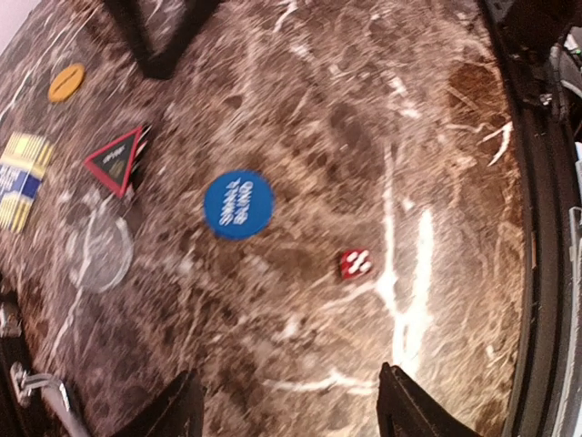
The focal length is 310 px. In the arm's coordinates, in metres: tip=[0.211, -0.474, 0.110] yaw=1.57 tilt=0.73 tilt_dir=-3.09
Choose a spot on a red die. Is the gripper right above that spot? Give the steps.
Red die: at (355, 264)
Spot straight below the gripper: (297, 353)
Error right in the picture ≈ 0.036 m
Error up in the picture ≈ 0.053 m
Picture right, in the arm's axes = (cos(yaw), sin(yaw)) = (cos(1.57), sin(1.57)) = (0.001, 1.000)
Picture up, in the arm's axes = (-sin(yaw), cos(yaw)) = (-1.000, 0.001)
Move = error right * picture right + error up * picture up = 0.036 * (0.001, 1.000) + 0.053 * (-1.000, 0.001) = (-0.053, 0.036) m
New position = tip + move = (0.211, -0.474) + (-0.053, 0.036) = (0.158, -0.438) m
Length of the move = sqrt((-0.053)^2 + 0.036^2) = 0.064 m
Lined up (within 0.02 m)? 0.064 >= 0.02, so no
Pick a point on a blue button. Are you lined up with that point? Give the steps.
Blue button: at (239, 199)
Spot straight below the gripper: (297, 353)
Error right in the picture ≈ -0.037 m
Error up in the picture ≈ 0.101 m
Picture right, in the arm's axes = (cos(yaw), sin(yaw)) = (cos(1.57), sin(1.57)) = (0.001, 1.000)
Picture up, in the arm's axes = (-sin(yaw), cos(yaw)) = (-1.000, 0.001)
Move = error right * picture right + error up * picture up = -0.037 * (0.001, 1.000) + 0.101 * (-1.000, 0.001) = (-0.101, -0.037) m
New position = tip + move = (0.211, -0.474) + (-0.101, -0.037) = (0.110, -0.511) m
Length of the move = sqrt((-0.101)^2 + (-0.037)^2) = 0.108 m
Lined up (within 0.02 m)? 0.108 >= 0.02, so no
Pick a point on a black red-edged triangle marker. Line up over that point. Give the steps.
Black red-edged triangle marker: at (114, 163)
Spot straight below the gripper: (297, 353)
Error right in the picture ≈ -0.140 m
Error up in the picture ≈ 0.135 m
Picture right, in the arm's axes = (cos(yaw), sin(yaw)) = (cos(1.57), sin(1.57)) = (0.001, 1.000)
Picture up, in the arm's axes = (-sin(yaw), cos(yaw)) = (-1.000, 0.001)
Move = error right * picture right + error up * picture up = -0.140 * (0.001, 1.000) + 0.135 * (-1.000, 0.001) = (-0.135, -0.140) m
New position = tip + move = (0.211, -0.474) + (-0.135, -0.140) = (0.076, -0.614) m
Length of the move = sqrt((-0.135)^2 + (-0.140)^2) = 0.194 m
Lined up to begin with (within 0.02 m)? 0.194 >= 0.02, so no
